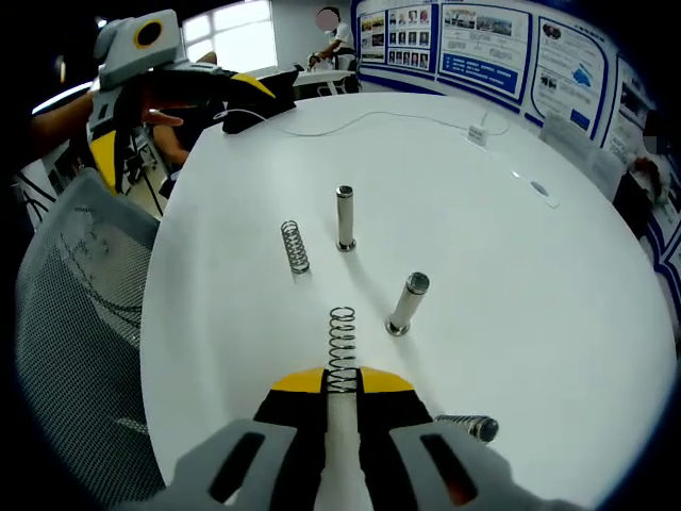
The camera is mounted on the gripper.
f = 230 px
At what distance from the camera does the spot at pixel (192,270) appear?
Around 0.186 m.
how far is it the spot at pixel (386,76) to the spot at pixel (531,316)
Around 4.048 m.
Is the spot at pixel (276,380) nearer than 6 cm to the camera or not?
No.
